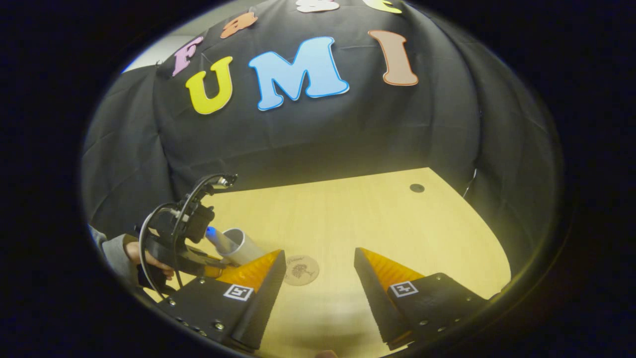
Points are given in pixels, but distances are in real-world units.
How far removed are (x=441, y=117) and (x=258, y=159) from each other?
79.1 cm

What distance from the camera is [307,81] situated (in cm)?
45.6

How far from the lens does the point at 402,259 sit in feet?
0.874

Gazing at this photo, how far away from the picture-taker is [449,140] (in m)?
0.476

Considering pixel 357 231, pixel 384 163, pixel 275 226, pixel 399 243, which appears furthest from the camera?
pixel 384 163

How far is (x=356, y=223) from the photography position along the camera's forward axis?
39.9cm

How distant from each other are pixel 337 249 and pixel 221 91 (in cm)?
80.9

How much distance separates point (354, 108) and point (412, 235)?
0.481 m

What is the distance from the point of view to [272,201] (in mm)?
568

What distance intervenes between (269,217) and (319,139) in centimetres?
35.5

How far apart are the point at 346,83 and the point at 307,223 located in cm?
52.9

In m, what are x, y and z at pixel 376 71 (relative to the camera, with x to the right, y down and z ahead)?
(0.201, -0.443, 0.399)

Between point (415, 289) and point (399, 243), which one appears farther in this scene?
point (399, 243)

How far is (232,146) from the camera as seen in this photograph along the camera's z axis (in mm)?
624

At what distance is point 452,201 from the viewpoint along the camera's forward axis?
1.211 feet

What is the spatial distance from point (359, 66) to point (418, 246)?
63.6cm

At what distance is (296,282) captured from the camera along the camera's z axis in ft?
0.867

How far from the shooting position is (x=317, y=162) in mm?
619

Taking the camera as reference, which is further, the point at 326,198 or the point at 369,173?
the point at 369,173

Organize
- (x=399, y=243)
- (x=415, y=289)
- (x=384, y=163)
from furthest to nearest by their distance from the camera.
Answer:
(x=384, y=163) > (x=399, y=243) > (x=415, y=289)

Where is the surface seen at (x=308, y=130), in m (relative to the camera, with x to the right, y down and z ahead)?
(-0.036, -0.220, 0.556)

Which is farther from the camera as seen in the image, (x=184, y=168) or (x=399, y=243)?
(x=184, y=168)

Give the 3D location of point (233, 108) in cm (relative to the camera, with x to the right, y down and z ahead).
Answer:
(-35.9, -36.1, 53.8)
